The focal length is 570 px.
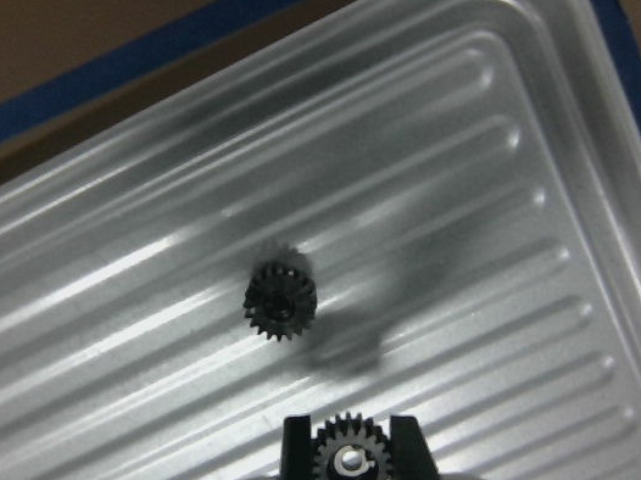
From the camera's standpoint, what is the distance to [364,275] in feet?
0.568

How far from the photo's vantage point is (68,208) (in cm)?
16.7

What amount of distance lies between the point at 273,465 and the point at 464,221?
0.099m

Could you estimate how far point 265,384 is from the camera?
17.7 centimetres

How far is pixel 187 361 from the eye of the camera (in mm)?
175

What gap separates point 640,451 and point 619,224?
75mm

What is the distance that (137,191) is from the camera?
0.167 m

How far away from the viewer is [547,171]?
0.170m

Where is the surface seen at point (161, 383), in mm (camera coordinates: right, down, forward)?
(-50, 45, 176)

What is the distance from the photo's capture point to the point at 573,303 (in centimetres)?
17.6

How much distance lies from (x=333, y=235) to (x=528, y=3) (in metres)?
0.085

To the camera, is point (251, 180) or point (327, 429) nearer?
point (327, 429)

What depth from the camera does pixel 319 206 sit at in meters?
0.170

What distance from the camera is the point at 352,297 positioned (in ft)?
0.571

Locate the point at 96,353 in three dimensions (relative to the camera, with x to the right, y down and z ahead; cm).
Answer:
(-6.9, 3.5, 17.4)

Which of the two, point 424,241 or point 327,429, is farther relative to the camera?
point 424,241

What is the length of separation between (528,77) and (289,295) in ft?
0.306

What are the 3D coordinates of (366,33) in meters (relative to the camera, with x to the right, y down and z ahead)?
(0.013, -0.058, 0.160)

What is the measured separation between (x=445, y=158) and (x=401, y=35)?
0.122ft

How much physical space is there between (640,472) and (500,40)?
14.5 cm
